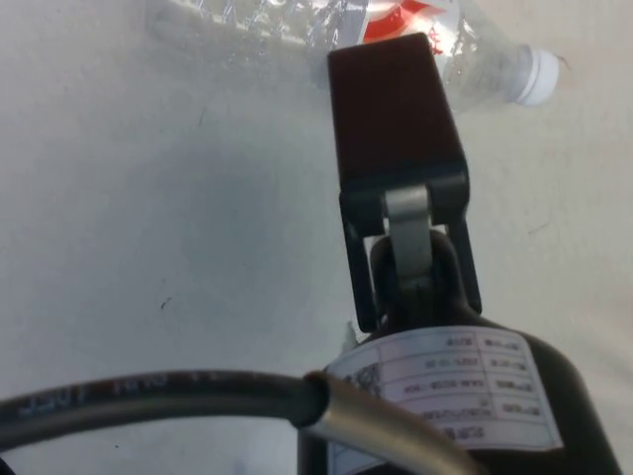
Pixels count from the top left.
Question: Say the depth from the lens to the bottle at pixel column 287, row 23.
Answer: approximately 30.1 cm

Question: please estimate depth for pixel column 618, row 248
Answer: approximately 47.6 cm

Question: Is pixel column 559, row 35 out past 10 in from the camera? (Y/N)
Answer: Y

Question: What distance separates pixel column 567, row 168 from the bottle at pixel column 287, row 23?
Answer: approximately 23.6 cm

